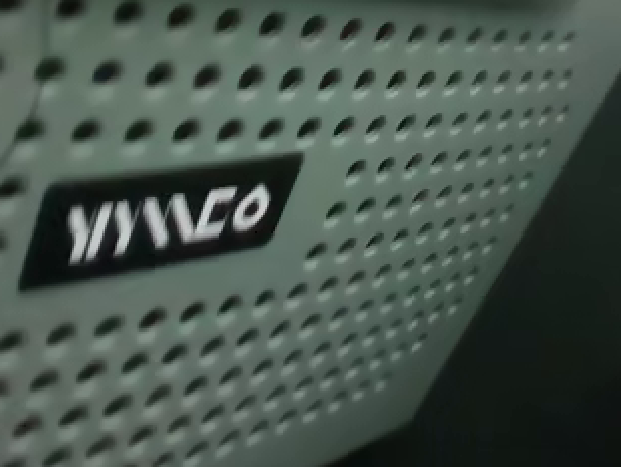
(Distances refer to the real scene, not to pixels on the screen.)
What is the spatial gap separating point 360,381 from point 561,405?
125mm

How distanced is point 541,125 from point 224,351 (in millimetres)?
95

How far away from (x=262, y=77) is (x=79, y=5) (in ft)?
0.139

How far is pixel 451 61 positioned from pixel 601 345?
9.14 inches

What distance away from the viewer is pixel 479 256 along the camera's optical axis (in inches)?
12.03

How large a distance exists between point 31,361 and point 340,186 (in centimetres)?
6.8

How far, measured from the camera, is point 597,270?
49.4 centimetres

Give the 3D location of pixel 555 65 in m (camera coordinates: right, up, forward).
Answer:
(0.054, 0.037, 0.270)

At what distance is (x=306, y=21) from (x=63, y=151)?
4.7 cm

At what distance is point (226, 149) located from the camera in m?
0.206

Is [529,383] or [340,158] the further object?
[529,383]

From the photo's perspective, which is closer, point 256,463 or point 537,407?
point 256,463

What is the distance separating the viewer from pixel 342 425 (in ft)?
1.013

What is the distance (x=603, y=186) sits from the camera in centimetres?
57.5

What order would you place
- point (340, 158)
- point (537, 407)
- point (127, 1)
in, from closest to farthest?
point (127, 1) < point (340, 158) < point (537, 407)

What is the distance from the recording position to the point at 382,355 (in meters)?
0.299

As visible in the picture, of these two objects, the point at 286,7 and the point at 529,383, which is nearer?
the point at 286,7

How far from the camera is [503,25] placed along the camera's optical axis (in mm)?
243

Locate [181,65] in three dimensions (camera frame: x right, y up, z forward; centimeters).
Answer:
(-2.0, 2.6, 18.7)

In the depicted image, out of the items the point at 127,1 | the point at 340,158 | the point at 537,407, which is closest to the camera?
the point at 127,1

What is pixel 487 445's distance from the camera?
365 millimetres

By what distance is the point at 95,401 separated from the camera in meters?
0.223

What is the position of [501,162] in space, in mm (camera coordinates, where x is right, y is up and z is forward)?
(44, 16, 280)
